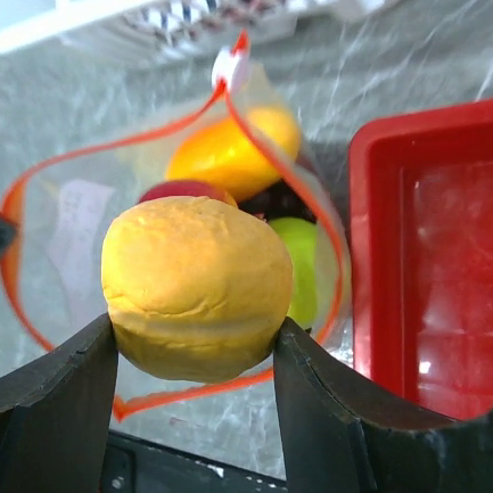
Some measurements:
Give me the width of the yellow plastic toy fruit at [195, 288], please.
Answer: 5 cm
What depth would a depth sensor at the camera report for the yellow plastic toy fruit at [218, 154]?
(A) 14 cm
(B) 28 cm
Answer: B
